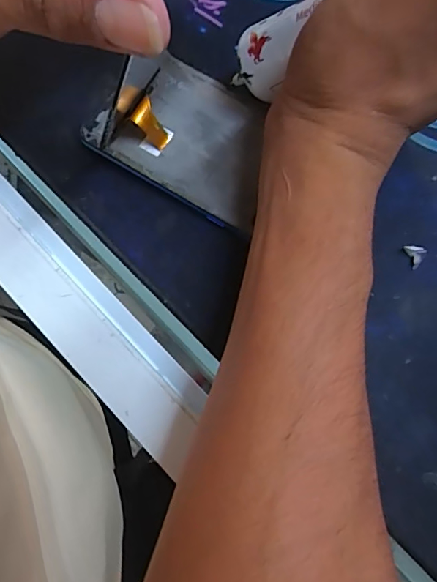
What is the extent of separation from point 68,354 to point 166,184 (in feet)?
0.33

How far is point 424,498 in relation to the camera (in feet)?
0.71

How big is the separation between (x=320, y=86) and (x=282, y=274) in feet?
0.22

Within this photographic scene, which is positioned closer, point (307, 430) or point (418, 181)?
point (307, 430)

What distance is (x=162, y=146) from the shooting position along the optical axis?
0.24 metres

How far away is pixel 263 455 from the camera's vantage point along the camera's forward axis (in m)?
0.15

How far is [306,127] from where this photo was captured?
0.544 feet

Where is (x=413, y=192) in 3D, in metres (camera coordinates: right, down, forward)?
(0.107, -0.054, 0.248)

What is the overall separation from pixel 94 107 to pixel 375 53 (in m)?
0.16

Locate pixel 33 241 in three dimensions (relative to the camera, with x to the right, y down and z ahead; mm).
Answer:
(-98, -26, 241)

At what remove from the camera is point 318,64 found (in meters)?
0.15

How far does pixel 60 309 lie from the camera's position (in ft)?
0.76

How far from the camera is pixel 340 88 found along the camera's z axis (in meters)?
0.15

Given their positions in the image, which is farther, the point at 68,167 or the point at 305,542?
the point at 68,167

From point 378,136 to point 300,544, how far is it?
0.450 feet

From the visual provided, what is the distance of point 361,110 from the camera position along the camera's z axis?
0.15 metres

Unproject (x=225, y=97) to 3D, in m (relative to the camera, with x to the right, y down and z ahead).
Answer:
(0.004, -0.109, 0.254)

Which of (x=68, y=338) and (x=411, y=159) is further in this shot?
(x=411, y=159)

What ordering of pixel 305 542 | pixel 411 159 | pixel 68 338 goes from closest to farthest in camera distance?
1. pixel 305 542
2. pixel 68 338
3. pixel 411 159

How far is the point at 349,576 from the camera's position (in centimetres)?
14.2

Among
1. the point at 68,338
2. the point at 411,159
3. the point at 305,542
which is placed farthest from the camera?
the point at 411,159

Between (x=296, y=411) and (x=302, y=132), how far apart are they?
0.10 meters
